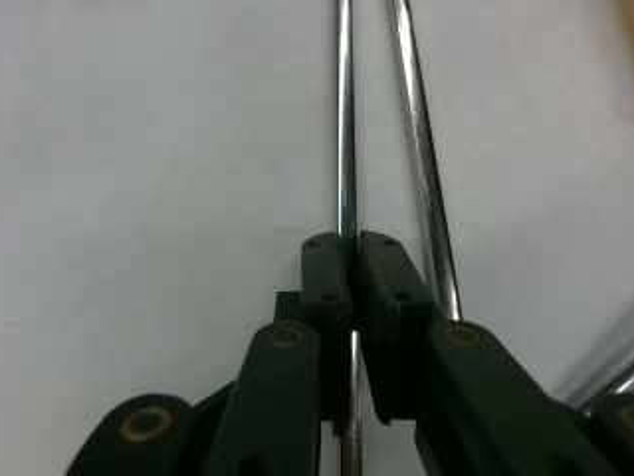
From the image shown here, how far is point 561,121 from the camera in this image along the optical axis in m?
0.109

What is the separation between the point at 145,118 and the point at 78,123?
0.017 metres

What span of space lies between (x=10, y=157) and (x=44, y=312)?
0.040 meters

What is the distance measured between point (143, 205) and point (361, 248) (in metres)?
0.056

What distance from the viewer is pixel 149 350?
0.357 ft

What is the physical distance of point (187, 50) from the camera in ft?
0.349

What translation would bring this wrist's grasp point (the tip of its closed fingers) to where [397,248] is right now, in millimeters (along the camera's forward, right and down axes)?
(-25, 8, -5)

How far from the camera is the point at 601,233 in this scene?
0.110 metres

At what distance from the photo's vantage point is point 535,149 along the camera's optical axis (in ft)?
0.357

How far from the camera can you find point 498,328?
110 millimetres

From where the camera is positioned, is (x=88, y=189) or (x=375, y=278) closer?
(x=375, y=278)

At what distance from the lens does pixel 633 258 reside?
11.0cm

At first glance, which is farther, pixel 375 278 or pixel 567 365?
pixel 567 365

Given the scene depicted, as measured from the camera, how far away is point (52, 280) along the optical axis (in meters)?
0.108

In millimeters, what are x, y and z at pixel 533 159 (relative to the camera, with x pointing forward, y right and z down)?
(109, 55, -20)

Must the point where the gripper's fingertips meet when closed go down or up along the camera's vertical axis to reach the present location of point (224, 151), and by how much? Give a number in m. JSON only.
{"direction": "up", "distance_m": 0.029}

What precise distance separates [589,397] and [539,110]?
0.247ft

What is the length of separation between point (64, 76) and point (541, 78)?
0.120m

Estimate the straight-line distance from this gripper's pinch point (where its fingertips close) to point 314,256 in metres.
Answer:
0.028

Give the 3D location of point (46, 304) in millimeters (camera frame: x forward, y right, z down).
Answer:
(108, -69, 17)

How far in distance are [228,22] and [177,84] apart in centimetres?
2.0

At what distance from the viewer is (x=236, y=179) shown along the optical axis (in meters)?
0.108

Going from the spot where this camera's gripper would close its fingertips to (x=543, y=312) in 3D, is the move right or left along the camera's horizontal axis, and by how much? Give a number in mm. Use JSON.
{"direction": "right", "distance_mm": 50}

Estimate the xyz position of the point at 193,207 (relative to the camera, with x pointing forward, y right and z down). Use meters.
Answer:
(0.108, -0.031, -0.008)

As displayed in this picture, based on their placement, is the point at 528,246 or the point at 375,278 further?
the point at 528,246
